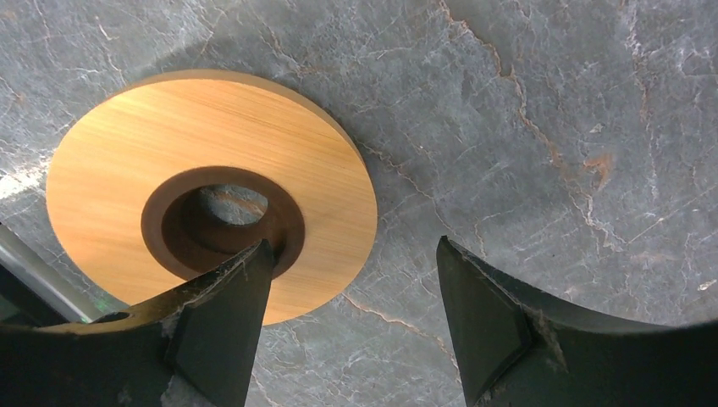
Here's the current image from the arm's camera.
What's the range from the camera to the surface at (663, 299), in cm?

22.2 cm

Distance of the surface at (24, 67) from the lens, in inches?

5.2 in

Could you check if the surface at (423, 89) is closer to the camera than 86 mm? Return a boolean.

False

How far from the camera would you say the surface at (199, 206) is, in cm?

16.2 cm

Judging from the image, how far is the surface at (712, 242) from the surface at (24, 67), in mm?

332 mm

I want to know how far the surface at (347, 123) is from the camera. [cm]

15.2 cm

